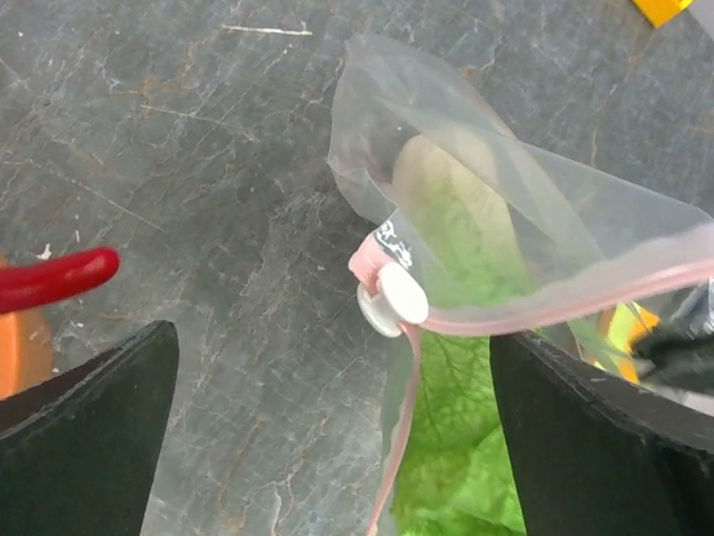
So how far is the spot at pixel (700, 348) from the spot at pixel (67, 522) (metres)? Roughly is fine. Leave out the unit.
Answer: 0.15
How far from the camera would you say the spot at pixel (686, 258) is (metres)? Roughly is fine. Leave out the unit.
Answer: 0.13
How far off is the spot at pixel (686, 258) from the spot at pixel (566, 10) (metres)? Roughly is fine. Leave out the unit.
Answer: 0.47
Is the spot at pixel (570, 47) in excess of 1.1 meters from the lens? (yes/no)
Answer: no
In this picture, how far from the camera is the spot at pixel (700, 348) (metres)? Roughly is fine. Leave out the unit.
Answer: 0.14
Check: the spot at pixel (566, 10) nearer than 0.8 meters to camera? (yes/no)
Answer: yes
